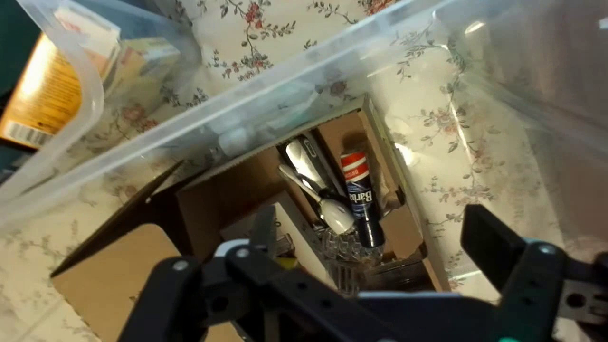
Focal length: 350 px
Input: Compare the slim can at column 358, row 190 with the orange carton at column 42, row 95: which one is closer to the camera?
Output: The orange carton
Input: Can you tell how far the spot at column 134, row 323 is from the camera?
Output: 3.2 in
Input: depth from camera for the spot at column 43, row 325
Output: 27.0 in
Input: Checking: how far is the spot at column 73, row 227 from my camera right now?
Output: 23.5 in
Input: How far back from the lens is the spot at column 4, row 126?
Output: 12.2 in
